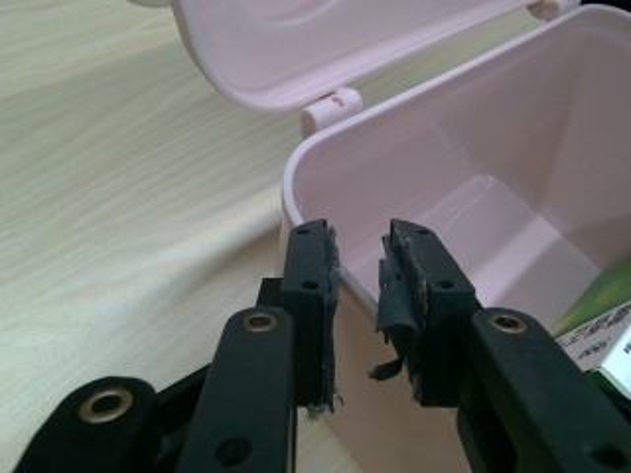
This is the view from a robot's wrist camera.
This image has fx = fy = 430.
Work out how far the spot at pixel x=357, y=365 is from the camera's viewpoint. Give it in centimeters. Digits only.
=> 12.1
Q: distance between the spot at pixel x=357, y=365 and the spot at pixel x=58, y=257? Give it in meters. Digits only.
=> 0.186
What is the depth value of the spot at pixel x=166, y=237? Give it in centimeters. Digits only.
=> 24.6
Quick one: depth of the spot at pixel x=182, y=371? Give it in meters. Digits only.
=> 0.210
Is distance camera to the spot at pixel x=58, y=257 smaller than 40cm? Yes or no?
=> Yes.
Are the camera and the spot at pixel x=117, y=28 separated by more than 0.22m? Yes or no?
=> Yes.
